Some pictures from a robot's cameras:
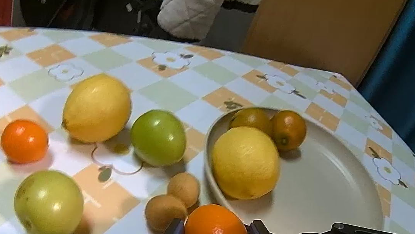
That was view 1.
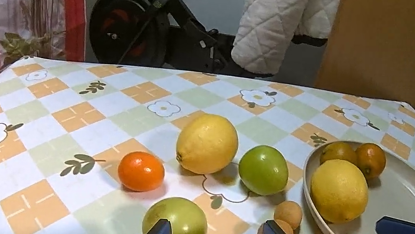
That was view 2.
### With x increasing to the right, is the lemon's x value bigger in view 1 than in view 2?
no

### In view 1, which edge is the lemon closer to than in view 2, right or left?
left

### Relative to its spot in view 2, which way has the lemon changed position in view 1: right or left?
left

